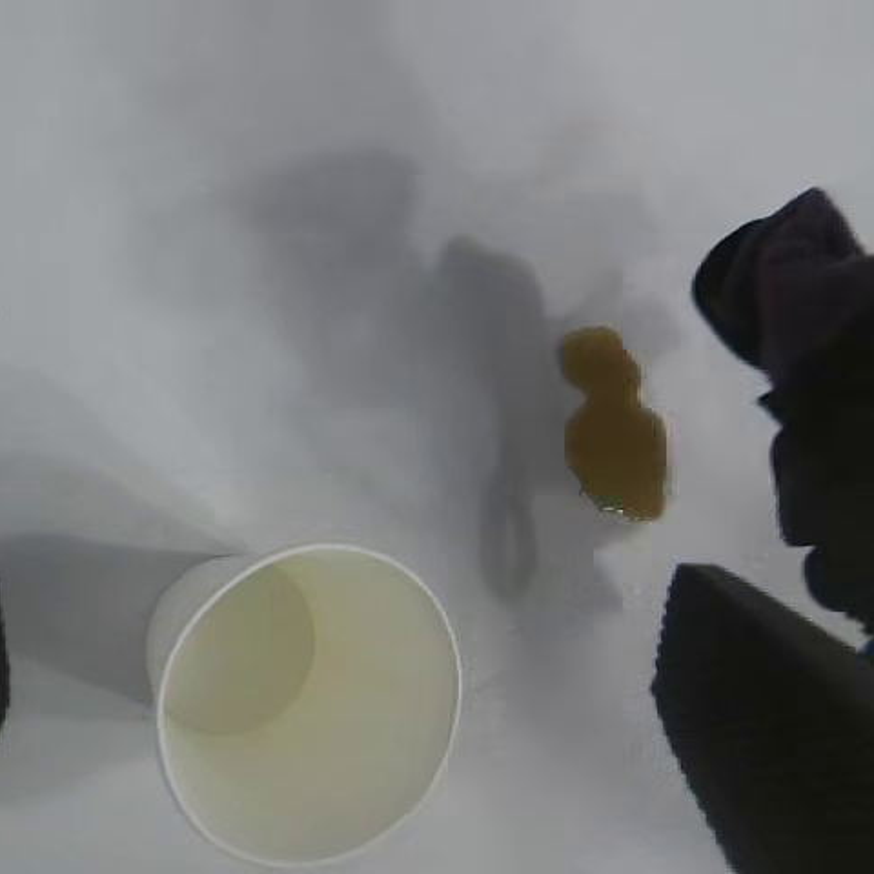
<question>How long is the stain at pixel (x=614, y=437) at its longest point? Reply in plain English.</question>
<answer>The estimated length of the stain at pixel (x=614, y=437) is 62 mm.</answer>
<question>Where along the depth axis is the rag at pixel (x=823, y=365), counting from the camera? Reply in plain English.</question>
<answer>The distance between the lens and the rag at pixel (x=823, y=365) is 198 mm.</answer>
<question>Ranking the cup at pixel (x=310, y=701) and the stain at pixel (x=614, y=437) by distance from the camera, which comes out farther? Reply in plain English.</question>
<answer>Of the pair the cup at pixel (x=310, y=701) and the stain at pixel (x=614, y=437), the one farther out is the stain.</answer>
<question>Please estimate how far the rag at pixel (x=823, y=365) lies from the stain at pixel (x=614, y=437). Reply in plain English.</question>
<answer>The distance of the rag at pixel (x=823, y=365) from the stain at pixel (x=614, y=437) is about 120 mm.</answer>
